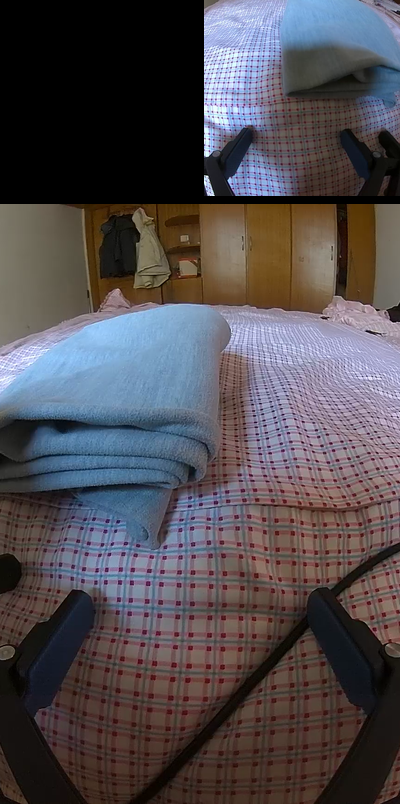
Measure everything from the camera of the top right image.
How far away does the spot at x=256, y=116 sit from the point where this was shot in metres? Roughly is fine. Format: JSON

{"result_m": 0.11}

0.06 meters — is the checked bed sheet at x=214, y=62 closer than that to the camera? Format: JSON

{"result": false}

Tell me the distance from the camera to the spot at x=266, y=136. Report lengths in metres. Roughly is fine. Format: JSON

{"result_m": 0.11}

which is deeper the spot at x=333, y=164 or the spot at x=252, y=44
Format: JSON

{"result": "spot at x=252, y=44"}

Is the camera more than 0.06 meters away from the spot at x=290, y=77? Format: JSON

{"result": true}

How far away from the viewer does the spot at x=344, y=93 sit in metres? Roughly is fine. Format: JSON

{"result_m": 0.12}

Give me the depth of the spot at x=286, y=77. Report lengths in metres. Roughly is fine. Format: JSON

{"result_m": 0.11}

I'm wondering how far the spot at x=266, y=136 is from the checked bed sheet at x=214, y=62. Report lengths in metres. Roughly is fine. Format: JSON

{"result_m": 0.12}

